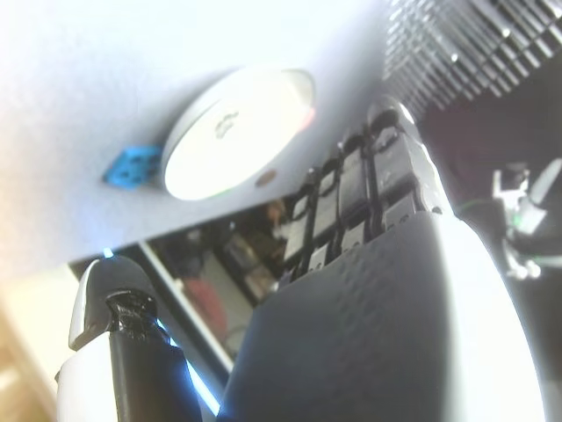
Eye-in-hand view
**Question:** Compare the depth of the spot at pixel (74, 82) and the spot at pixel (206, 30); which is closer to the camera?
**Answer:** the spot at pixel (74, 82)

**Question:** Compare the depth of the spot at pixel (162, 25) and the spot at pixel (350, 78); which is closer to the camera?
**Answer:** the spot at pixel (162, 25)

**Question:** Compare the depth of the spot at pixel (157, 69) and the spot at pixel (70, 285); which is closer to the camera?
**Answer:** the spot at pixel (157, 69)

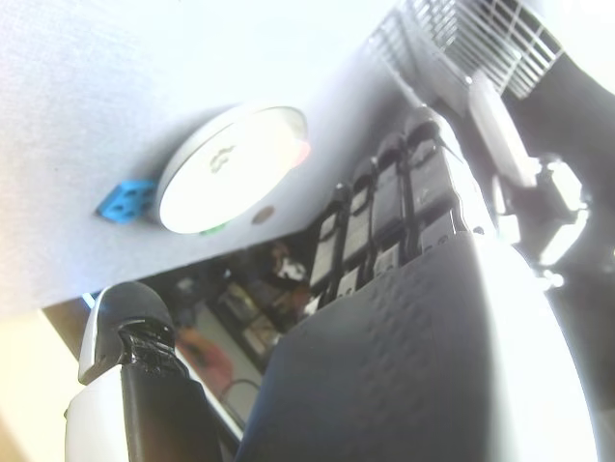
**Question:** Compare the depth of the spot at pixel (34, 248) and the spot at pixel (49, 141); which is closer to the camera?
**Answer:** the spot at pixel (49, 141)

**Question:** Compare the depth of the spot at pixel (163, 129) and the spot at pixel (256, 92); which is closer to the camera?
**Answer:** the spot at pixel (163, 129)

**Question:** Compare the depth of the spot at pixel (339, 128) and the spot at pixel (266, 89); which is closer to the camera?
**Answer:** the spot at pixel (266, 89)

